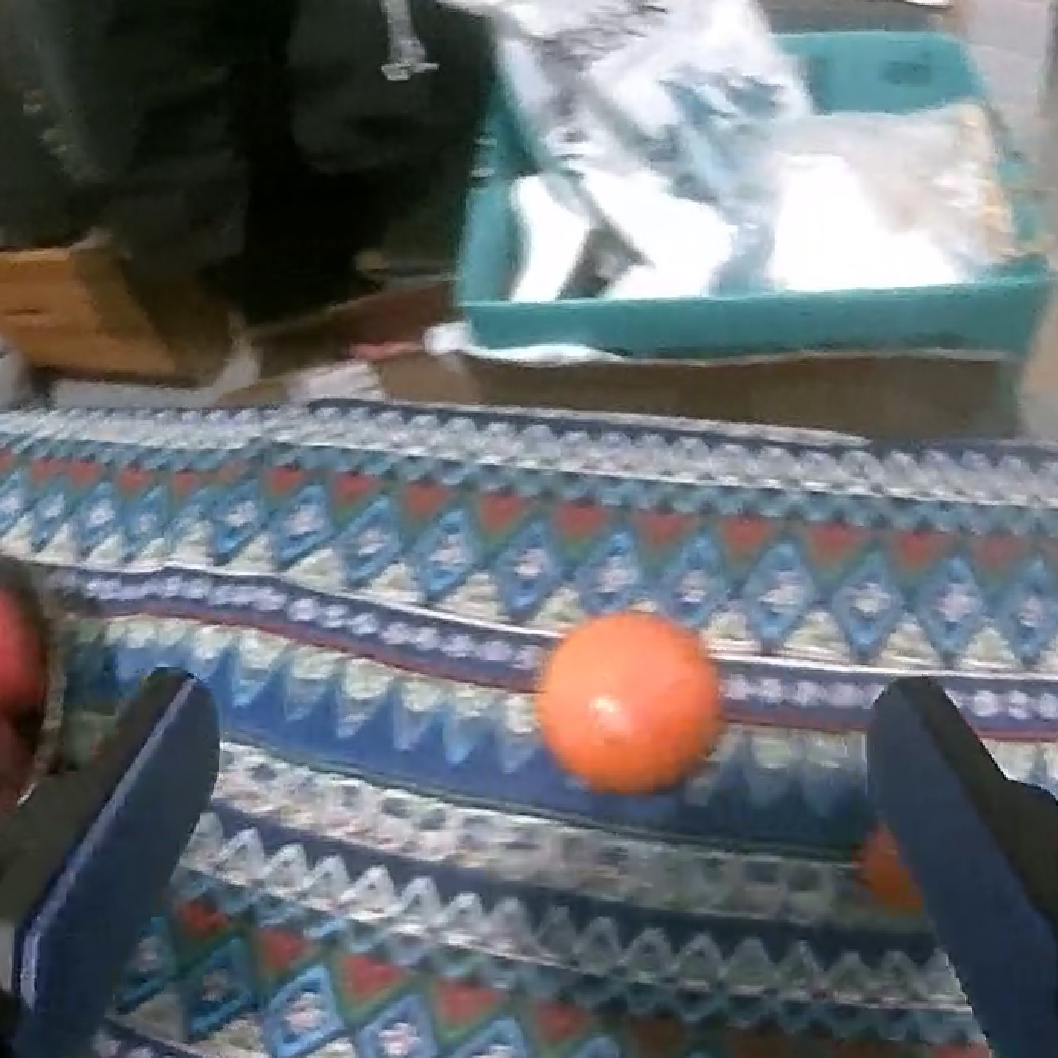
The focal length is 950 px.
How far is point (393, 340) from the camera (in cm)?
91.8
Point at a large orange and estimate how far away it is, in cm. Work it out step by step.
Pixel: (630, 701)
Edges: (534, 710), (722, 696)
Apparent size = √((722 - 534)² + (710 - 696)²) = 189 px
Physical size ≈ 6.7 cm
Distance from the camera = focal length × physical size / apparent size = 950 × 6.7 / 189 = 33.7 cm
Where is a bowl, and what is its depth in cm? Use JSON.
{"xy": [54, 675], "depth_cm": 34.7}
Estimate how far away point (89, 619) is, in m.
0.43
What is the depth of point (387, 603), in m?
0.40
